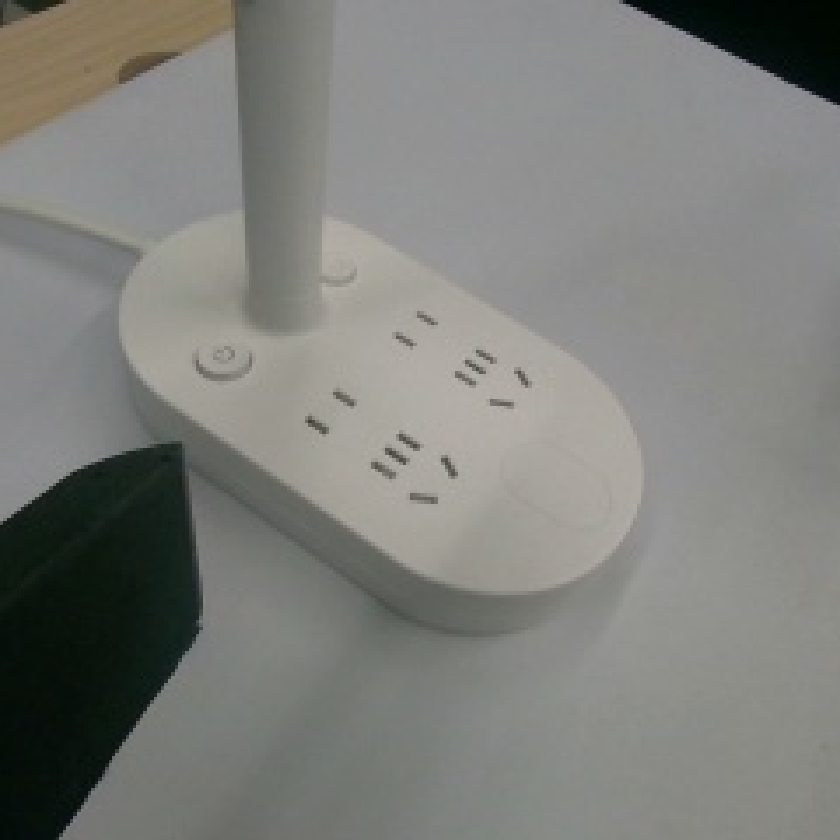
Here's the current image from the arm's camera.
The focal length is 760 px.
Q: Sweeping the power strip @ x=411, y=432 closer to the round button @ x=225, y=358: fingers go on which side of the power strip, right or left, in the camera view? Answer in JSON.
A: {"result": "right"}
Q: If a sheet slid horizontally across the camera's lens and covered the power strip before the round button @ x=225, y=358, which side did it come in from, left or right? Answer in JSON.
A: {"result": "right"}
